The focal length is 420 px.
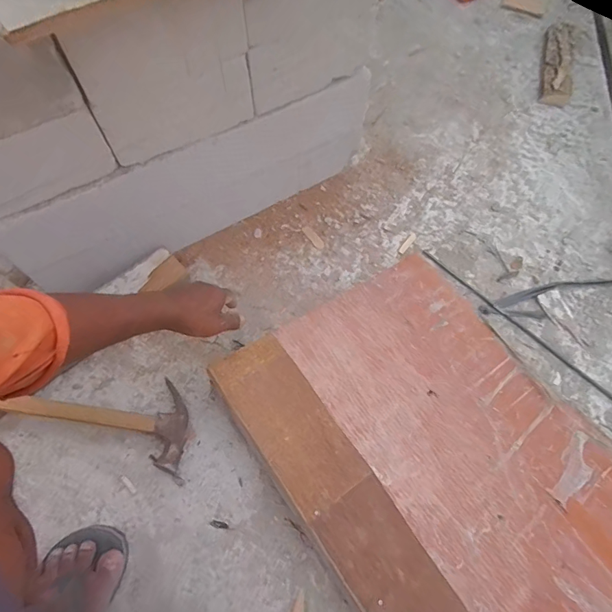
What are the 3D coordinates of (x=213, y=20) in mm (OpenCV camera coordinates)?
(-106, -324, 475)

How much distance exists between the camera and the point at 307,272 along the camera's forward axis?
724 millimetres

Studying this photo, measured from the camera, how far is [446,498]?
0.513m

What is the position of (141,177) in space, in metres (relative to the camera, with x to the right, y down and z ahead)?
(-0.230, -0.180, 0.584)

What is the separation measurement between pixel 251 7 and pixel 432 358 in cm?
50.8

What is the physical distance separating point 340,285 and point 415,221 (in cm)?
19.6

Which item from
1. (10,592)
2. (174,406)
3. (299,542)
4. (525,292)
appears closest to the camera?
(10,592)

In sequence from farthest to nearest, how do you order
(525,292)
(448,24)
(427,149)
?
(448,24) → (427,149) → (525,292)

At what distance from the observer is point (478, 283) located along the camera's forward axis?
71.4 cm

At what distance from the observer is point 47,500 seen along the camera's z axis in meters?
0.569

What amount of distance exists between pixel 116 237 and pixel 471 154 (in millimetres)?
680

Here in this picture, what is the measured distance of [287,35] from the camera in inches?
21.40

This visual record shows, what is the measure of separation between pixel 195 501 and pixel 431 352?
393 millimetres

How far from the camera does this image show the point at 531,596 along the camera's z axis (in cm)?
46.8

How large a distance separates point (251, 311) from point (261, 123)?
291 millimetres

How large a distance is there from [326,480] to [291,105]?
53.2 cm

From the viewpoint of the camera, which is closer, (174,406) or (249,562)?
(249,562)

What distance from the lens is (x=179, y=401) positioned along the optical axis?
62.2 cm

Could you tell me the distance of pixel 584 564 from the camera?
19.33 inches

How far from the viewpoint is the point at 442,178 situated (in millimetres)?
811

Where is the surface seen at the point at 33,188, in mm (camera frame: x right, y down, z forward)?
(-339, -146, 519)

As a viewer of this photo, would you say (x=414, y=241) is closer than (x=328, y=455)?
No

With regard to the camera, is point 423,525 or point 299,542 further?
point 299,542
